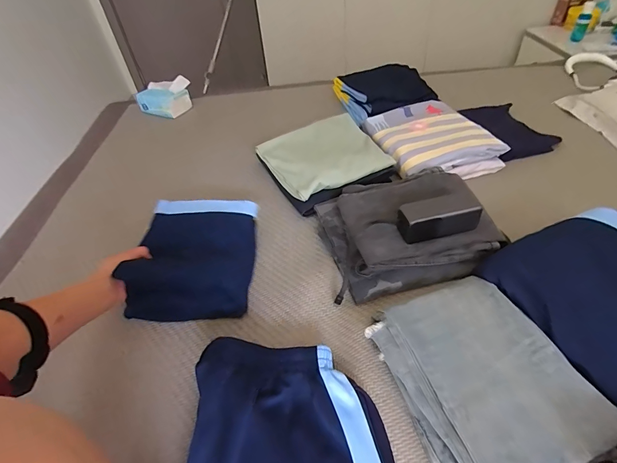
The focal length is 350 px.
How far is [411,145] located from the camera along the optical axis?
840mm

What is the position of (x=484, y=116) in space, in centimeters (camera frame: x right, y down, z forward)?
(50.4, -33.0, 99.7)

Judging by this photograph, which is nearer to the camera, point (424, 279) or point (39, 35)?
point (424, 279)

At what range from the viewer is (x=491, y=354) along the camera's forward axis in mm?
474

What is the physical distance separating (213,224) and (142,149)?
80.5cm

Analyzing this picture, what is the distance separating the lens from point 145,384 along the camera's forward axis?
532 millimetres

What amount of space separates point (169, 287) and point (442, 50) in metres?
1.951

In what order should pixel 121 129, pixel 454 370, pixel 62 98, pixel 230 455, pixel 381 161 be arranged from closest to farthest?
pixel 230 455 → pixel 454 370 → pixel 381 161 → pixel 62 98 → pixel 121 129

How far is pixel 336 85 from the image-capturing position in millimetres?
1124

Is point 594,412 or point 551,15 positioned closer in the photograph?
point 594,412

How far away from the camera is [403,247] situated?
1.955 ft

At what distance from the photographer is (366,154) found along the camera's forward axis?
80.9 cm

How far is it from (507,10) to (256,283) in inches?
74.48

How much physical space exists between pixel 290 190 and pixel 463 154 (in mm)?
399

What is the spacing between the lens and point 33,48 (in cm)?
82.2

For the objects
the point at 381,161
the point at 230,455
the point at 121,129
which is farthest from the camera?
the point at 121,129

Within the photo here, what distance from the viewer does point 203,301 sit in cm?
56.9

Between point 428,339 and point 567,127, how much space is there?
0.808 meters

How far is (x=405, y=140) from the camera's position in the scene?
0.868 m

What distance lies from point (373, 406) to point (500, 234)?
37.4cm

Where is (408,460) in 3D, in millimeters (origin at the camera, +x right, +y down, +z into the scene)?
(122, 282, 429)

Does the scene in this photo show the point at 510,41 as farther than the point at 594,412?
Yes

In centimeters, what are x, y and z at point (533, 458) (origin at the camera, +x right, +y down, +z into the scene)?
(25.4, 25.6, 39.4)
